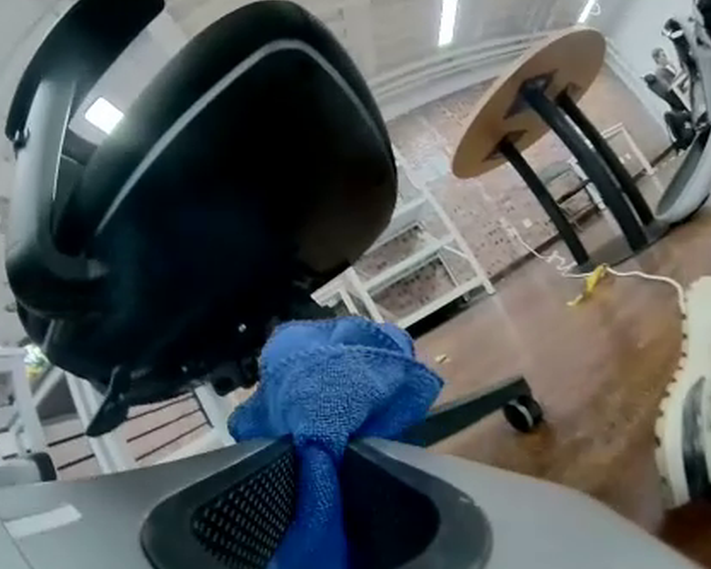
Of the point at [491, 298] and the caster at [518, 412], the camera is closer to the caster at [518, 412].
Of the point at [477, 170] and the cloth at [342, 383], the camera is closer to the cloth at [342, 383].
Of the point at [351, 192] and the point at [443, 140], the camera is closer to the point at [351, 192].
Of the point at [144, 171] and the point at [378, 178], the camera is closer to the point at [144, 171].
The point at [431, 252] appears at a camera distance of two hundred twenty-eight centimetres.
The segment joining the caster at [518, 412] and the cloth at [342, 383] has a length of forty-two centimetres.
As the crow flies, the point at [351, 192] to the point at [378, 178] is four centimetres.
